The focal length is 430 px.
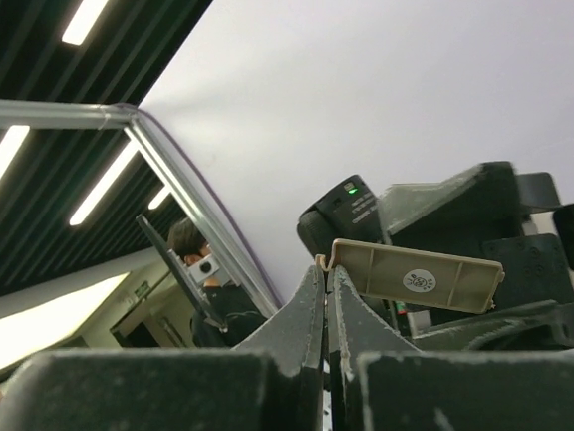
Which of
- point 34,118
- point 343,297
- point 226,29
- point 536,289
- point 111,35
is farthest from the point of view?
point 111,35

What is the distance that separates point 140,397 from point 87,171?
12.179ft

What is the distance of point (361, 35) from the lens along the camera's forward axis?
676 millimetres

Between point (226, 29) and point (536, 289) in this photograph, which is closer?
point (536, 289)

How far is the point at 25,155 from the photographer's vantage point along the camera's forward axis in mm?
2905

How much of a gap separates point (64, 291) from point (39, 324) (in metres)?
0.40

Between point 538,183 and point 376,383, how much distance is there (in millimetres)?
227

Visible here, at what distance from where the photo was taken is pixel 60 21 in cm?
218.0

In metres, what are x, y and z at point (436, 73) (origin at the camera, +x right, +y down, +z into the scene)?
(0.228, -0.215, 0.633)

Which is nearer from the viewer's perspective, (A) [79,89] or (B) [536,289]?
(B) [536,289]

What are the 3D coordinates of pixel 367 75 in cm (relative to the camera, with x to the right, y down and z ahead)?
(13.0, -22.4, 68.3)

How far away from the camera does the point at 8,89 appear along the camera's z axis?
7.524 ft

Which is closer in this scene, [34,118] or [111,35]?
[34,118]

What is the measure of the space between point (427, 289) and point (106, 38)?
2.63 metres

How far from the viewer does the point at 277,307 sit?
823 mm

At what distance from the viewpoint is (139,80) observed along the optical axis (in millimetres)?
2783

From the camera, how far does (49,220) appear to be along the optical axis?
358.0 cm

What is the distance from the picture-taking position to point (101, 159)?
3.42m

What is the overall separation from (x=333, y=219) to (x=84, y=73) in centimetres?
257.0

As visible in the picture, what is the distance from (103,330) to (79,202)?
6.297ft

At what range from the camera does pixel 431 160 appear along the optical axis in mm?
660

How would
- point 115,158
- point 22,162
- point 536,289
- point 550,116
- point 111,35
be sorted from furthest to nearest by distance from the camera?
1. point 115,158
2. point 22,162
3. point 111,35
4. point 550,116
5. point 536,289

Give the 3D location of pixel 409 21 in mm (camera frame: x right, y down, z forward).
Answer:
(186, -293, 639)
